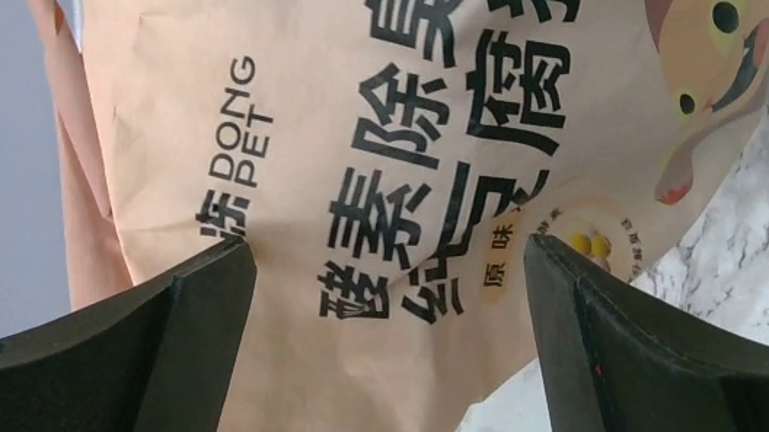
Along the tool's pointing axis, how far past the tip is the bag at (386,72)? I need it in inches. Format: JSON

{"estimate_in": 0.7}

